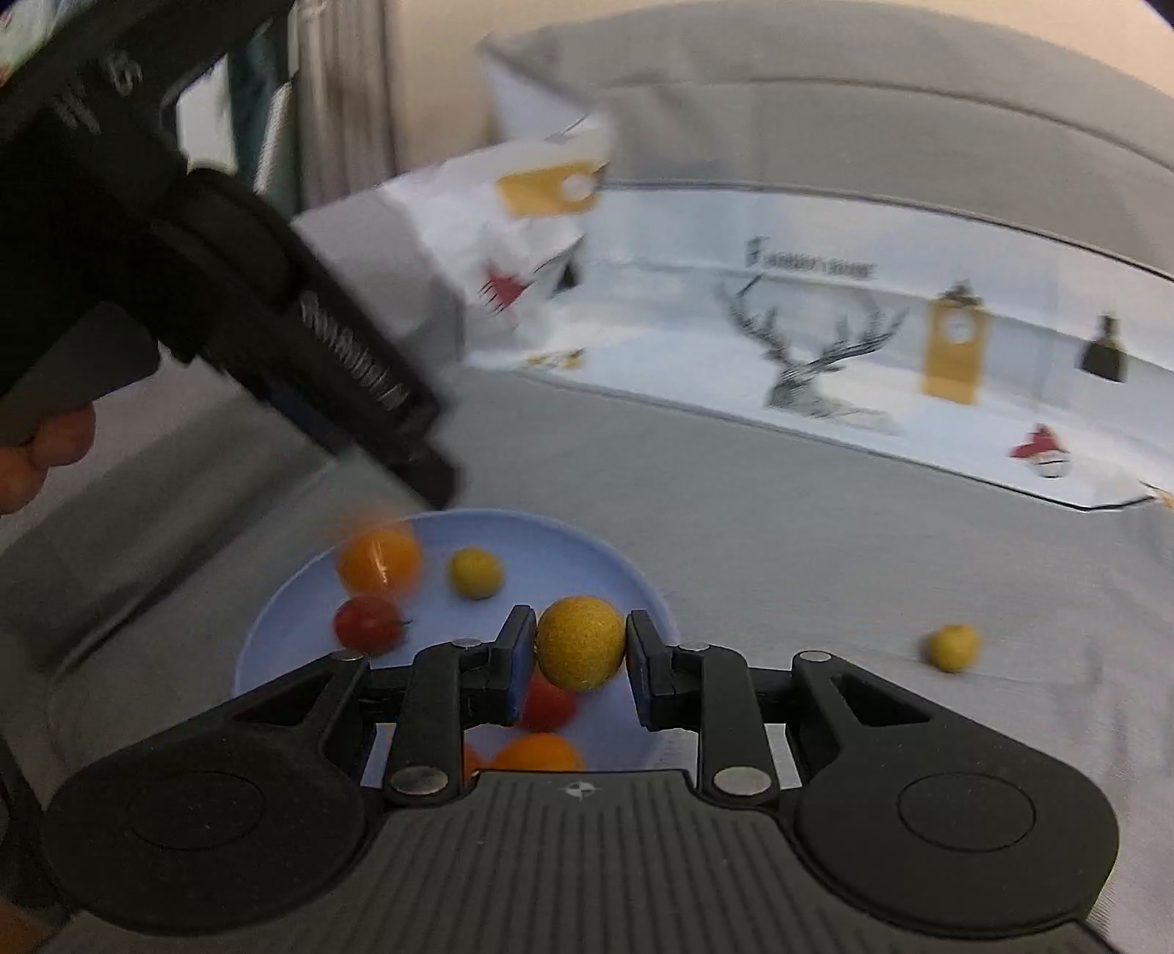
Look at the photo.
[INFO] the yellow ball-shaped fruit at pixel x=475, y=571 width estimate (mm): 27
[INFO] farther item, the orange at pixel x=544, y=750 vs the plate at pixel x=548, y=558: plate
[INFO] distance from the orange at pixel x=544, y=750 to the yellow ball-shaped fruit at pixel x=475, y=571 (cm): 11
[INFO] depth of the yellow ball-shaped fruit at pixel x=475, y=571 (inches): 10
